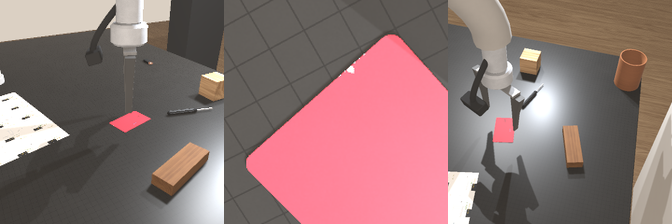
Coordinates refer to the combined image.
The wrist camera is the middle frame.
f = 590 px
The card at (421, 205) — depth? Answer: 6.1 inches.
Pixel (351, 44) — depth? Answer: 5.8 inches.
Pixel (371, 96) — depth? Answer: 5.9 inches.
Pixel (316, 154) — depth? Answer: 6.1 inches.
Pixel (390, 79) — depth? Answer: 5.8 inches.
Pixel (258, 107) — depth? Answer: 6.1 inches.
